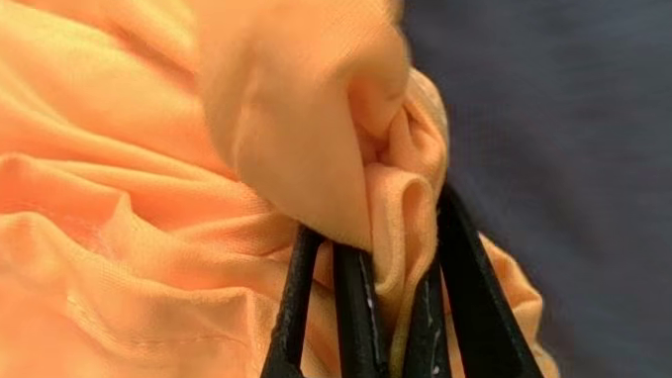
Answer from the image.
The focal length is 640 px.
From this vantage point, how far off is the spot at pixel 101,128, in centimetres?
15.7cm

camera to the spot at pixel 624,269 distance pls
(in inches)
7.6in

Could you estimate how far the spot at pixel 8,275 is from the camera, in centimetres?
15.4cm

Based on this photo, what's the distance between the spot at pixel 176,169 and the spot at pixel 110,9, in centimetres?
4.2cm

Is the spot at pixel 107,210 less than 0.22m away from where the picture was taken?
yes

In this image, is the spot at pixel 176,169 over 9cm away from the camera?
yes

